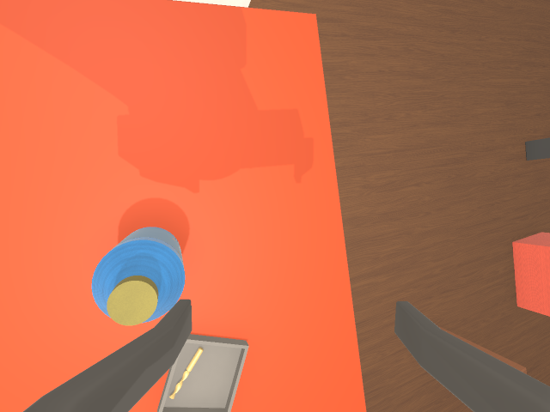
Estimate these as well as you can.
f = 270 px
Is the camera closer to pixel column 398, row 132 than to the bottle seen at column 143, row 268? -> nope
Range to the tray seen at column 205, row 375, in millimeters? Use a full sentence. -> The tray seen at column 205, row 375 appears at a camera distance of 354 mm.
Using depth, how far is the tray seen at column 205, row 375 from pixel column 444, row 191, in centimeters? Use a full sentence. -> Between the tray seen at column 205, row 375 and pixel column 444, row 191, the distance is 151.2 cm.
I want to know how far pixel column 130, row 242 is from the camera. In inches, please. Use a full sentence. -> In camera coordinates, pixel column 130, row 242 has a depth of 8.7 in.
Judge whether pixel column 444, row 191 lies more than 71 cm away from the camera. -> yep
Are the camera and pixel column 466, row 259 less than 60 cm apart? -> nope
